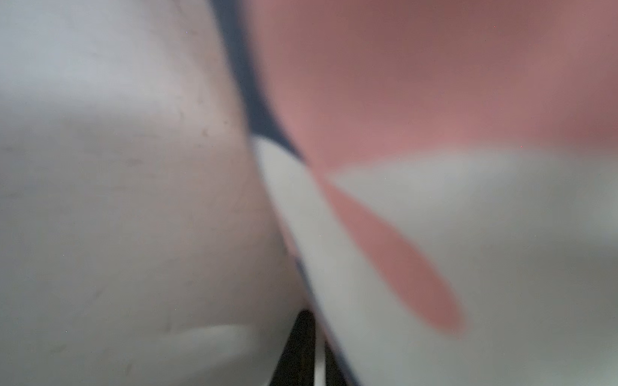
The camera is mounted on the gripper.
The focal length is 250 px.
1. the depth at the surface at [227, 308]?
2.9 inches
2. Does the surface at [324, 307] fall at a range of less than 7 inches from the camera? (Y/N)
Y
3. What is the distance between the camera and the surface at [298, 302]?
3.4 inches
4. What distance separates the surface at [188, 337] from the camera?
2.7 inches
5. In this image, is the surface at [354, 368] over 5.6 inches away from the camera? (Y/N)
N
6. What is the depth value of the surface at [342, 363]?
2.9 inches
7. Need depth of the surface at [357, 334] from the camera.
3.1 inches
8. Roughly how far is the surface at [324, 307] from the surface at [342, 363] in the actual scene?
0.6 inches
